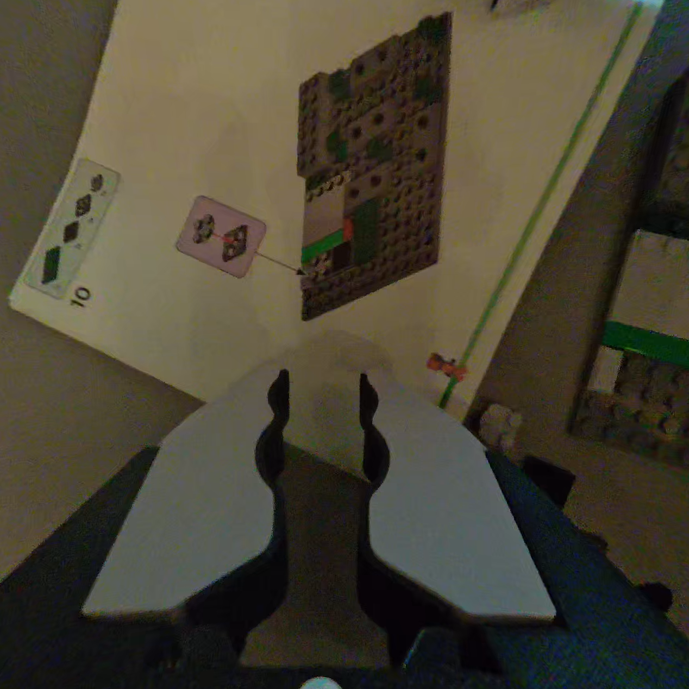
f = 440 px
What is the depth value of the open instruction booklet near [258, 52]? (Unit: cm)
18.0
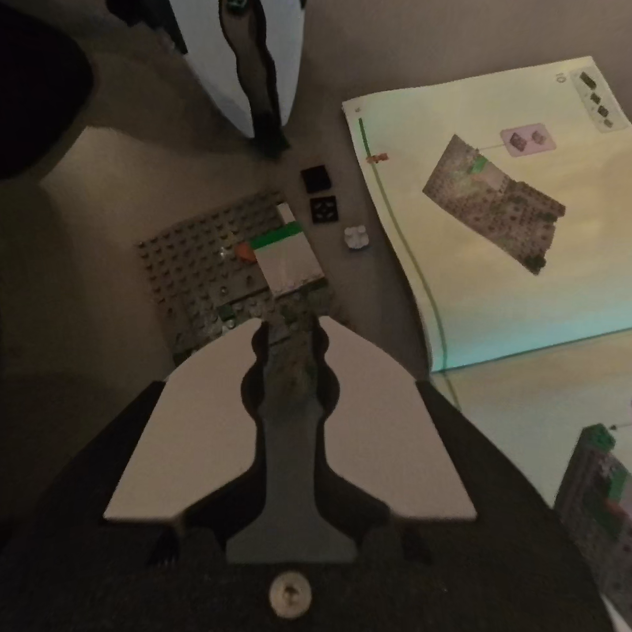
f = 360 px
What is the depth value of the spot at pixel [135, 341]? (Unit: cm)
19.7
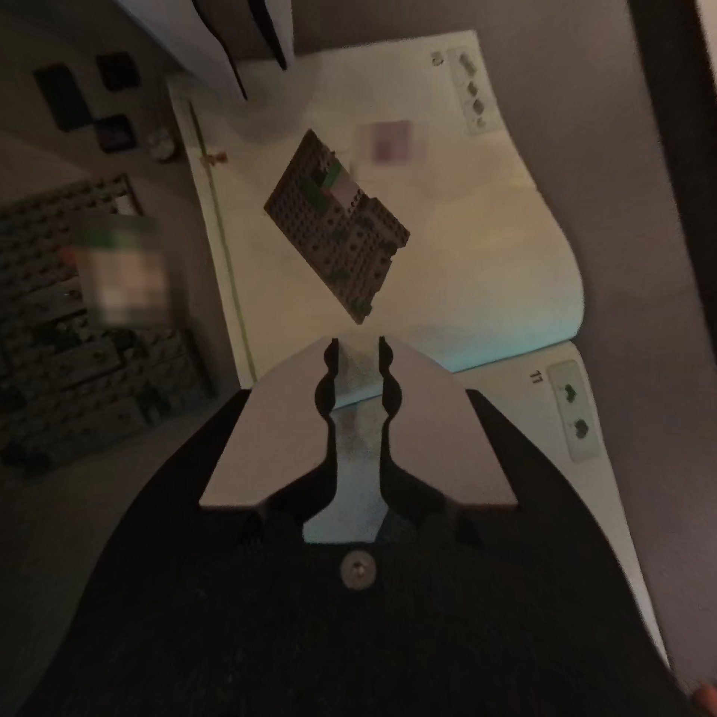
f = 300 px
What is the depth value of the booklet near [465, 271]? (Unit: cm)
16.7
